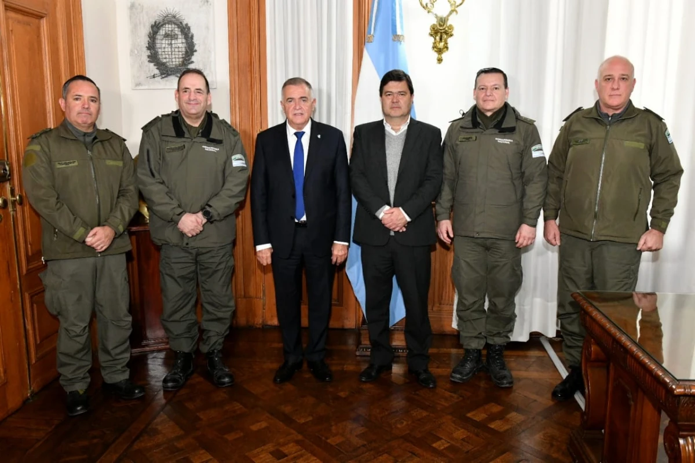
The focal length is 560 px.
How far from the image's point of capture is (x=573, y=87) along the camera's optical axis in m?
3.43

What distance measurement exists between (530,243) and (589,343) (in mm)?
797

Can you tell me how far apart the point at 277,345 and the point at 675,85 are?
2.84m

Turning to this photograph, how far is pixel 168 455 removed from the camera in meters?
2.33

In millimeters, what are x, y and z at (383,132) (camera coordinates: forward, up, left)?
(2951, 527, -189)

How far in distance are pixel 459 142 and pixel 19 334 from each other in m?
2.45

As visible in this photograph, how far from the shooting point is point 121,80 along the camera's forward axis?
3.71m

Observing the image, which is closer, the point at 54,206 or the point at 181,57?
the point at 54,206

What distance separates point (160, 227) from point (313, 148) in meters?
0.91

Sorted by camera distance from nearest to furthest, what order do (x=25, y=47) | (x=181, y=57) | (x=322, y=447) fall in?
1. (x=322, y=447)
2. (x=25, y=47)
3. (x=181, y=57)

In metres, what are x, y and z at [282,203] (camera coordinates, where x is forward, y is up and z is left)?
(2.93, 0.15, 0.34)

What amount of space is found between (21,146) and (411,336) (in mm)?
2241

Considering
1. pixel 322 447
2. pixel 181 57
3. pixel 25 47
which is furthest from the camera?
pixel 181 57

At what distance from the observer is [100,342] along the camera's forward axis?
113 inches

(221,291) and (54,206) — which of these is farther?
(221,291)

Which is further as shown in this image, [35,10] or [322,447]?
[35,10]

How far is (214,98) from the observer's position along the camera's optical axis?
3744 millimetres

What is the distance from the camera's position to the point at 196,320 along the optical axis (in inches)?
122

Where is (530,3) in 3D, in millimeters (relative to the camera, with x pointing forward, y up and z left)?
(3404, 1399, -1124)

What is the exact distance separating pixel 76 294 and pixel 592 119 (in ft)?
8.85

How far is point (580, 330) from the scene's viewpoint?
9.37ft

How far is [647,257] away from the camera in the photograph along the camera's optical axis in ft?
10.9

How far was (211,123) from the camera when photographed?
2.96m
